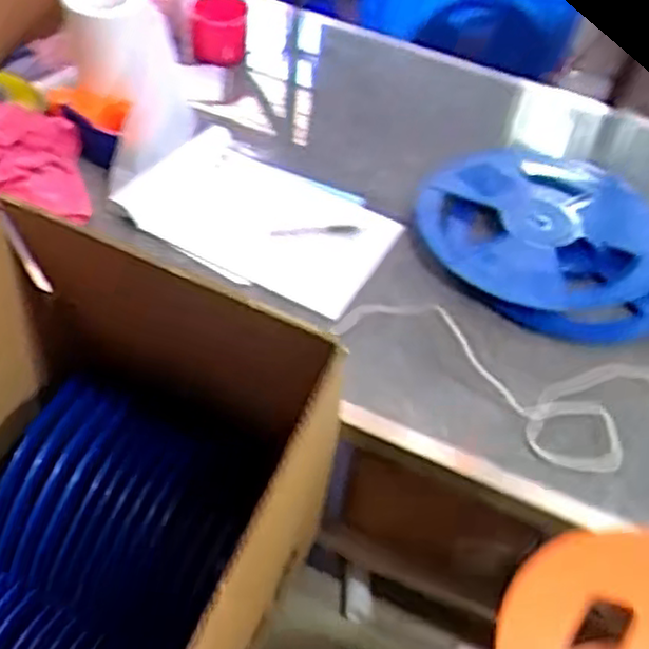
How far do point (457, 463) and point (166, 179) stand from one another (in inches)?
19.49

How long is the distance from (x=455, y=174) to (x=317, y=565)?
23.47 inches

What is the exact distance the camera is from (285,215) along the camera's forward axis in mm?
1042

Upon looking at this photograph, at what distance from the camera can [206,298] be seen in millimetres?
717

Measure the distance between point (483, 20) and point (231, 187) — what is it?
0.893 metres

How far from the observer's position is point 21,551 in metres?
0.831

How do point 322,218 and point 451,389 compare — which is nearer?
point 451,389

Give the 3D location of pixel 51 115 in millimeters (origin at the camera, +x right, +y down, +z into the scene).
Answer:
(-373, -285, 1080)

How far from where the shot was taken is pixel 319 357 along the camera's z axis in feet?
2.196

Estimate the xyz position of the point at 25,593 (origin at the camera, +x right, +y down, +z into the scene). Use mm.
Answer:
(-308, 278, 806)

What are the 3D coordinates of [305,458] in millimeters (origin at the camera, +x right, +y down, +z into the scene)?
(-16, 110, 645)

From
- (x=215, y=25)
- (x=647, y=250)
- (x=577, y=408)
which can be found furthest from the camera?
(x=215, y=25)

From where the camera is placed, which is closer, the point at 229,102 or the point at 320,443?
the point at 320,443

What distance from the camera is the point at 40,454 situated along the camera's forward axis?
2.889 ft

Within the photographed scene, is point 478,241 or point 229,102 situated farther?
point 229,102

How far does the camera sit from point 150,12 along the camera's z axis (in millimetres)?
1180

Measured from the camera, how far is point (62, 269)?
2.764 feet

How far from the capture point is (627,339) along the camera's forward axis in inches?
37.53

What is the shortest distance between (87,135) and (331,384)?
0.624m

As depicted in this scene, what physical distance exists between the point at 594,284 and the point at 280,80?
846 mm

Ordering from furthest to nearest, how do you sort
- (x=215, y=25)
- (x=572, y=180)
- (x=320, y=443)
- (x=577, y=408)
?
1. (x=215, y=25)
2. (x=572, y=180)
3. (x=577, y=408)
4. (x=320, y=443)

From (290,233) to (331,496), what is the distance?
355 mm

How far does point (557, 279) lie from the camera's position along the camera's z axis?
0.981 metres
